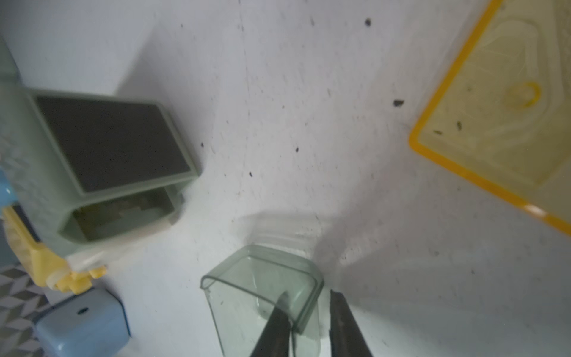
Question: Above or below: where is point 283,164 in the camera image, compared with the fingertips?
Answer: In the camera image, point 283,164 is above the fingertips.

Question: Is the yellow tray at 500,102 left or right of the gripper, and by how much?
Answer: From here, 5.5 centimeters to the right.

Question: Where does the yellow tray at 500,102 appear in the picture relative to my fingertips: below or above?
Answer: The yellow tray at 500,102 appears above the fingertips in the picture.

